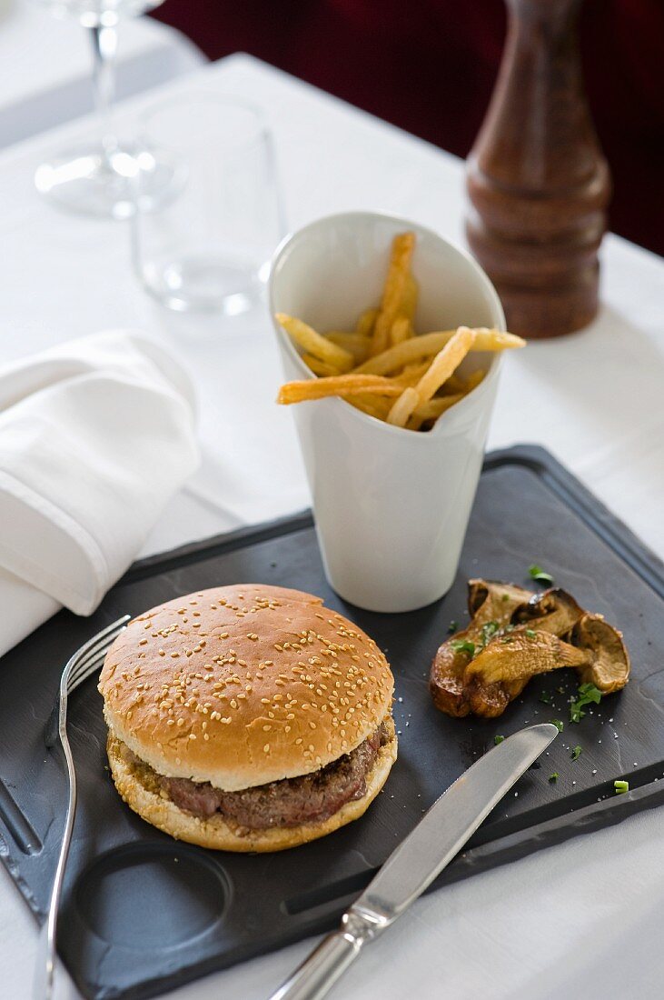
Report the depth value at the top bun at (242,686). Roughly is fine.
57 centimetres.
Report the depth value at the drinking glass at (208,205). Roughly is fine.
82 centimetres.
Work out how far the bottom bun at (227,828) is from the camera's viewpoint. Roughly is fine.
57 centimetres.
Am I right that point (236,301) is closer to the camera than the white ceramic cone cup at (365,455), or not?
No.
